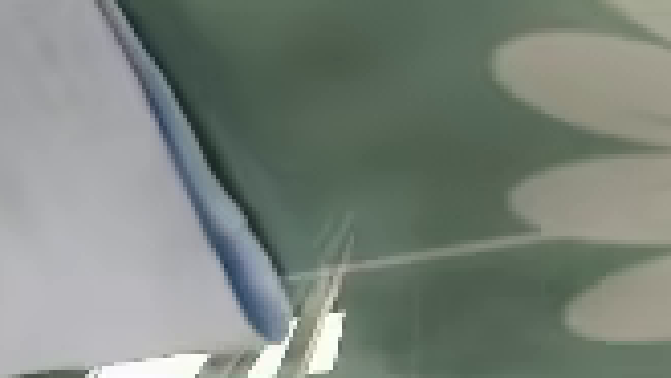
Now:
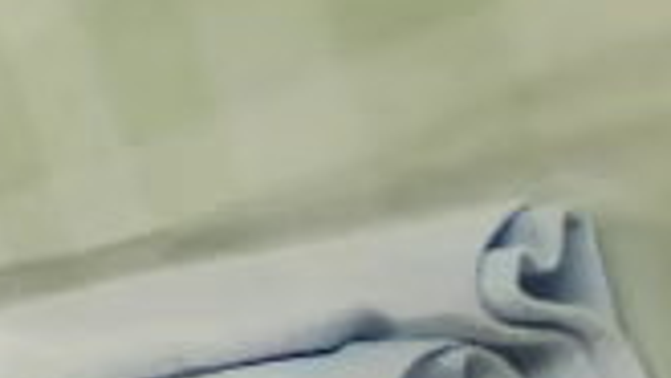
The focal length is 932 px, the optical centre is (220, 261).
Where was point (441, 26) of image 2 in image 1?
out of view
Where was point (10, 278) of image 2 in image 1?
out of view
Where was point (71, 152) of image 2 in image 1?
out of view
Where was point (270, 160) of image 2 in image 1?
out of view
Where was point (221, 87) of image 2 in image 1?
out of view
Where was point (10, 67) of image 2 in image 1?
out of view
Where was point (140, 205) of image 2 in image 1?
out of view
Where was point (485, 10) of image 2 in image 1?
out of view
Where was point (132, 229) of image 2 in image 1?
out of view
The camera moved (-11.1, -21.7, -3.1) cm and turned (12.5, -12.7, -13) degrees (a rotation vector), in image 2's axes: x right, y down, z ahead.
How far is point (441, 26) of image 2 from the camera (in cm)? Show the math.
Same point in image 1: out of view, so can't triangulate
Depth by eye ≈ 17.9 cm
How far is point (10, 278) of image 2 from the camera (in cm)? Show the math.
Same point in image 1: out of view, so can't triangulate
Depth by eye ≈ 32.5 cm
